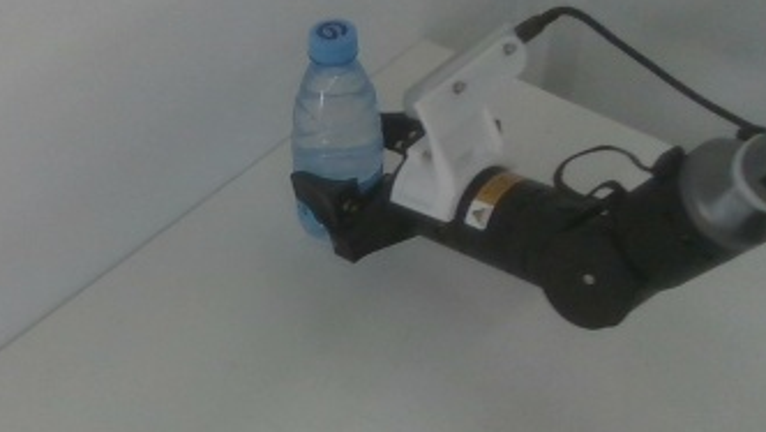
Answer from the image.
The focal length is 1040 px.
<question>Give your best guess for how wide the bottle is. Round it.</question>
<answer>approx. 5 centimetres</answer>
